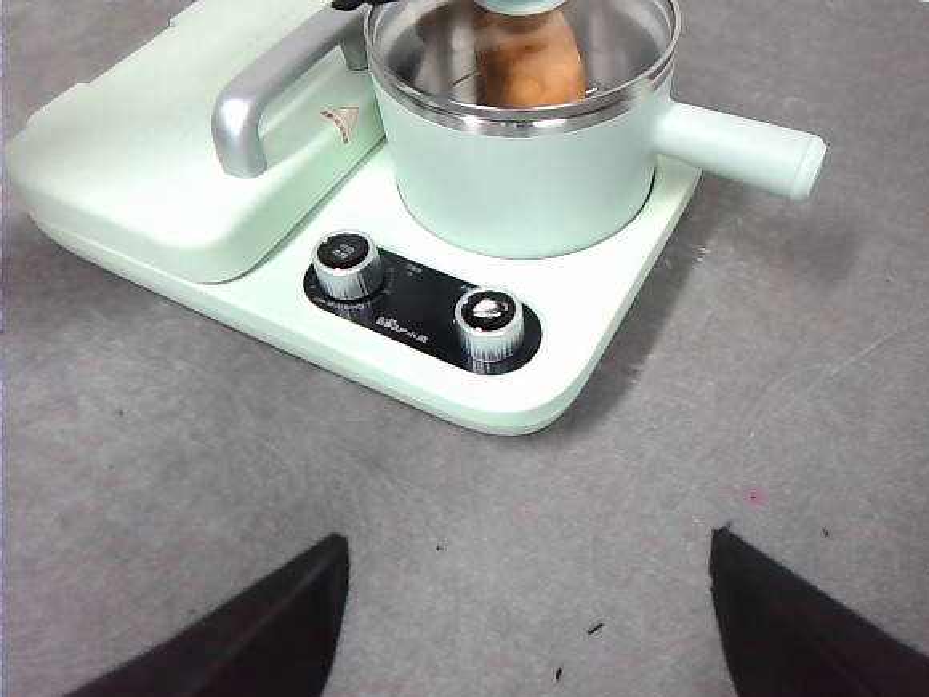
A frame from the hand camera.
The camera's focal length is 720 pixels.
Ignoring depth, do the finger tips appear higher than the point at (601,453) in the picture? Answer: no
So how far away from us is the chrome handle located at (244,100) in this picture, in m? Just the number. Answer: 0.364
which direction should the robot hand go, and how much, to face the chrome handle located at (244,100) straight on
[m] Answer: left: 0.141, up: 0.072
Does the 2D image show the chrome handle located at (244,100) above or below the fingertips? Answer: above
